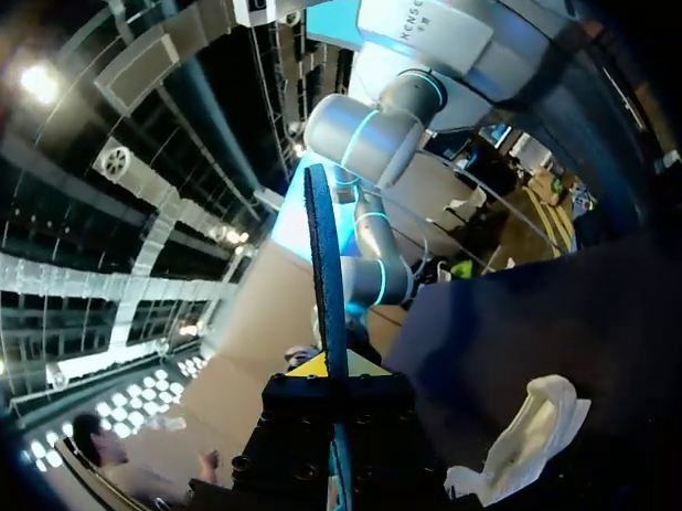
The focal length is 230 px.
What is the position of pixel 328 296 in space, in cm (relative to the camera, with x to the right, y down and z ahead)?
(-0.4, 1.4, 7.9)

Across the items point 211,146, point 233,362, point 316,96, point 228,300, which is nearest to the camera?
point 233,362

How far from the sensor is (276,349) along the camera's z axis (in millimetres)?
2321

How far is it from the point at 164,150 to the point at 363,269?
4660 millimetres

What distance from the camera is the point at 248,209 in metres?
6.703

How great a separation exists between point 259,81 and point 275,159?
2.749 m

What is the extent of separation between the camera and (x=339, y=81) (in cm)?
580.1

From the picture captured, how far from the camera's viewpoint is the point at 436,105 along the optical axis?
1.270ft

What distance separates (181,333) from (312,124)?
774.0 centimetres

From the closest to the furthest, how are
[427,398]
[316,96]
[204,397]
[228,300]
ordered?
[427,398] < [204,397] < [316,96] < [228,300]

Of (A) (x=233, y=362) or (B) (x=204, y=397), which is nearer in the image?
(B) (x=204, y=397)

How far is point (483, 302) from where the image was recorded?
0.529 m

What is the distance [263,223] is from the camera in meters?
7.350

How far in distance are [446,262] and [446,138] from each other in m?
1.346

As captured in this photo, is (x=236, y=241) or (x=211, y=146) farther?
(x=236, y=241)

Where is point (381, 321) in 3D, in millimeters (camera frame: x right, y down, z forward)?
(416, 684, 2329)

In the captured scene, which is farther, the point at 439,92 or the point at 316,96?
the point at 316,96

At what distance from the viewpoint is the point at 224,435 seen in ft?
5.283

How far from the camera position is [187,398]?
67.20 inches

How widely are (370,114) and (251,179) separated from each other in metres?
6.574

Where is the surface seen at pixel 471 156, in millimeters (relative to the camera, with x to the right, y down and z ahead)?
(1351, -1041, 1996)

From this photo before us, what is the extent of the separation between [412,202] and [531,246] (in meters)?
1.270

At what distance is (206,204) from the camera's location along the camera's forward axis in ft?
16.530
